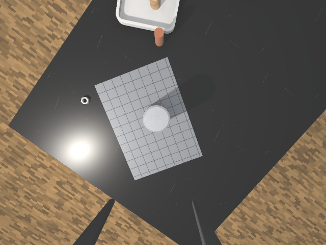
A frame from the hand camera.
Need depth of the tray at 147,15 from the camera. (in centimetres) 51.1 centimetres.
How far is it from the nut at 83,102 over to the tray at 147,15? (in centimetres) 30.6 centimetres.
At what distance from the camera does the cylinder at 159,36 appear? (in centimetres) 44.4 centimetres.
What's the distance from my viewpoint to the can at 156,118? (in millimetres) 435 millimetres.
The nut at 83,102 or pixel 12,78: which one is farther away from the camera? Pixel 12,78.
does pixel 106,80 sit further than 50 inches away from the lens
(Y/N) N.
